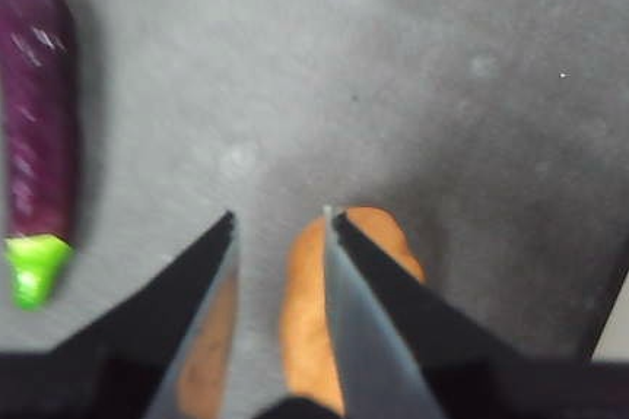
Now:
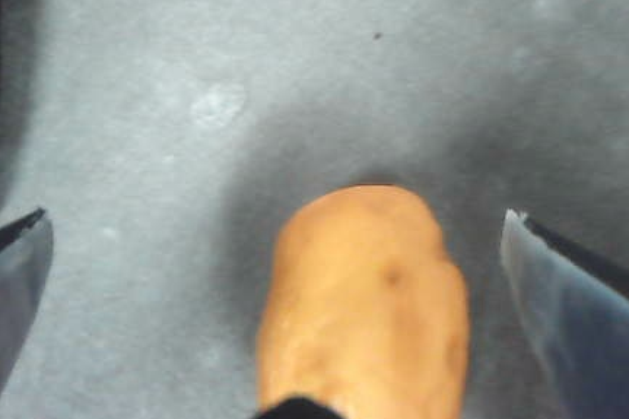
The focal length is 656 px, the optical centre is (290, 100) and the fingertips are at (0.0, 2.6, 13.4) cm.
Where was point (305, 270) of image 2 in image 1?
[309, 271]
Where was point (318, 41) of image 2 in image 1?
[311, 106]
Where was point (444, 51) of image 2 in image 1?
[406, 107]
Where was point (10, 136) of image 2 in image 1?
[89, 192]
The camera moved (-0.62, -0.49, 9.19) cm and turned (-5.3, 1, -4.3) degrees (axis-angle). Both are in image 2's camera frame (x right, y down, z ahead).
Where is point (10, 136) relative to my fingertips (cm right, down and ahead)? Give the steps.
Same point in image 1: (89, 192)
Lens distortion: small
Corrected for the turn = (89, 192) rotated by (5.3, -1, 4.3) degrees = (74, 115)
Shift in x = 74 - 10 = 64 px
Pixels from centre = 74 - 290 = -216 px
Depth = (focal length × move right - pixels from centre × move ahead) / shift = (656 × (-0.62) - (-216) × 9.19) / 64 = (-406.72 - (-1985.04)) / 64 = 1578.32 / 64 = 24.7 cm
Right of the camera = (x - centre x) × depth / focal length = (10 - 290) × 24.7 / 656 = -10.5 cm
Down from the camera = (y - centre y) × depth / focal length = (136 - 100) × 24.7 / 656 = 1.4 cm
Offset = (right, down, depth) - fingertips = (-10.5, 1.4, 24.7) - (0.0, 2.6, 13.4) = (-10.5, -1.2, 11.3) cm
Is that point where the fingertips would close? no
